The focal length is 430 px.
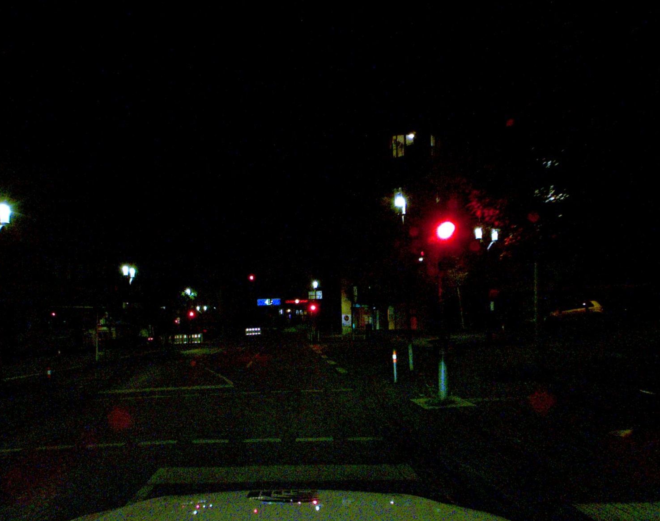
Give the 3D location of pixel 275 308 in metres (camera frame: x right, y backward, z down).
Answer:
(-8.00, -62.68, 6.92)

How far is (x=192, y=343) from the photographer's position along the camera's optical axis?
133ft

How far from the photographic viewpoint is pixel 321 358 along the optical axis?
1849 centimetres

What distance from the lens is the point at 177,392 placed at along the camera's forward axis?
9.64 meters

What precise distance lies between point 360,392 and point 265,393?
2108 mm

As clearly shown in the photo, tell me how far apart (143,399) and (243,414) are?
3.17 metres

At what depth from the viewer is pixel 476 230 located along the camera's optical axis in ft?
24.1

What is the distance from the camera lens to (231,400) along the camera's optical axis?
28.1 feet

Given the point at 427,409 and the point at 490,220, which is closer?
the point at 490,220

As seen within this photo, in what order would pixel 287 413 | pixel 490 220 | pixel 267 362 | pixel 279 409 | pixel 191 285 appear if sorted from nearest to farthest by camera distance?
pixel 490 220 < pixel 287 413 < pixel 279 409 < pixel 267 362 < pixel 191 285

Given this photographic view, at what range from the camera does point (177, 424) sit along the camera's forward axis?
20.3ft

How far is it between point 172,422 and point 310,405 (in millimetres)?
2580

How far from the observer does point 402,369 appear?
12.9 m

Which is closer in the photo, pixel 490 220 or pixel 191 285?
pixel 490 220

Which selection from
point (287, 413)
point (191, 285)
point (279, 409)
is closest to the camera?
point (287, 413)

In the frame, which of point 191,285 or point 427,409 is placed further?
point 191,285

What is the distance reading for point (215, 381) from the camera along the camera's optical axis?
11779 mm

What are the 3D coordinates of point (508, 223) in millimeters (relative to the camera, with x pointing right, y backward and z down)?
(2269, -6084, -432)

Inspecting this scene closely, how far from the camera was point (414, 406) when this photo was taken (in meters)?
7.51

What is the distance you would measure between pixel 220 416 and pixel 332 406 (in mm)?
2087

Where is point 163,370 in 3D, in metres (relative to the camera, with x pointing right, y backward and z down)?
(-6.27, -15.32, 4.05)

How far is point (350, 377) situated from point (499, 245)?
6.68 m

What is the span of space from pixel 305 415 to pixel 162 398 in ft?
12.9
